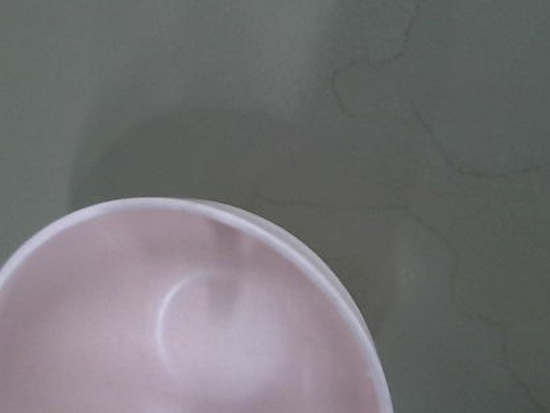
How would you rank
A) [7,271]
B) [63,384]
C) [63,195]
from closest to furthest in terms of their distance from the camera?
[7,271]
[63,384]
[63,195]

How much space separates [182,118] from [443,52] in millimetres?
91

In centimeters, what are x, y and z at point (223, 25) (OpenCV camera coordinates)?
(-1.8, -6.2, 20.4)

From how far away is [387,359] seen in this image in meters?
0.212

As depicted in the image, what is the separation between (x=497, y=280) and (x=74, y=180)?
15.3 cm

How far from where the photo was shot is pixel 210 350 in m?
0.210

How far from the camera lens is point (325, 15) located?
19.7 centimetres

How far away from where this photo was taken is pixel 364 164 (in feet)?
0.668

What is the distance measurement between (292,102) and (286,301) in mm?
66

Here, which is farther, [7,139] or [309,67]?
[7,139]

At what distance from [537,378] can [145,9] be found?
7.10 inches

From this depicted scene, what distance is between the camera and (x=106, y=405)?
0.206m

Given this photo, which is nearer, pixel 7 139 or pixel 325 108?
pixel 325 108

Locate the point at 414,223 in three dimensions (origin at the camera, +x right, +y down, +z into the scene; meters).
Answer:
(0.047, 0.006, 0.204)

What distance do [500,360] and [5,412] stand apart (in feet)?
0.513

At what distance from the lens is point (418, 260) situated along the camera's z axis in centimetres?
20.5

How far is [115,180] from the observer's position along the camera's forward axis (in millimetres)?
222

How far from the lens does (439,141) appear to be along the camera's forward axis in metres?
0.197

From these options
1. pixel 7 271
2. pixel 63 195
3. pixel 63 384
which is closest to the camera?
pixel 7 271

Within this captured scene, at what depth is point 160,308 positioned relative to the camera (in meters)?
0.209

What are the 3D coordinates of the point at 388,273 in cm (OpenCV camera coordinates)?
(3.8, 2.3, 20.8)

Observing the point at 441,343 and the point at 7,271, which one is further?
the point at 441,343

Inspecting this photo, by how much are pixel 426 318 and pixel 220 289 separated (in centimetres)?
6.9
